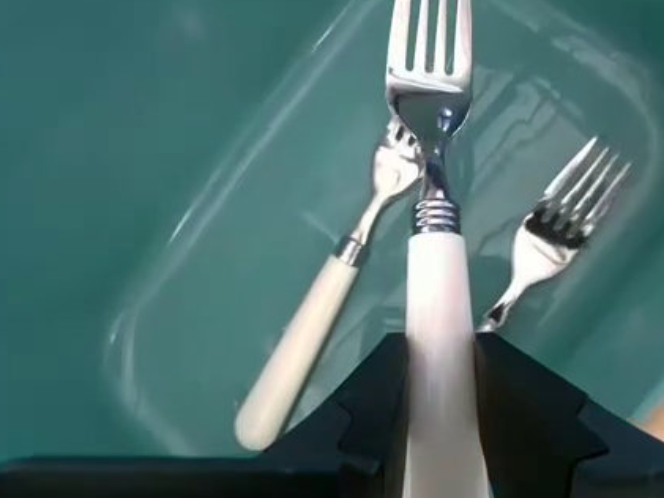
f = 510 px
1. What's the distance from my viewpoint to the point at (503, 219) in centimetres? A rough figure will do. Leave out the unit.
20
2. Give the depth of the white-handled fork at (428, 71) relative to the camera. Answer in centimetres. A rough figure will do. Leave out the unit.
14
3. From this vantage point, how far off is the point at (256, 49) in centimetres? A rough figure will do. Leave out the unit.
20
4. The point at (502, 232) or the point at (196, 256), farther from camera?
point at (196, 256)
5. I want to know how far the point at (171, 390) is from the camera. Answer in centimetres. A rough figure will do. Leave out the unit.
22
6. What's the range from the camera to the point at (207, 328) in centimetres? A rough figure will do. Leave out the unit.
23
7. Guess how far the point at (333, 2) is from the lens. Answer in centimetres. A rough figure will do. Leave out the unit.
21
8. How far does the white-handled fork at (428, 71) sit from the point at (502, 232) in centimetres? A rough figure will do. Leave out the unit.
8
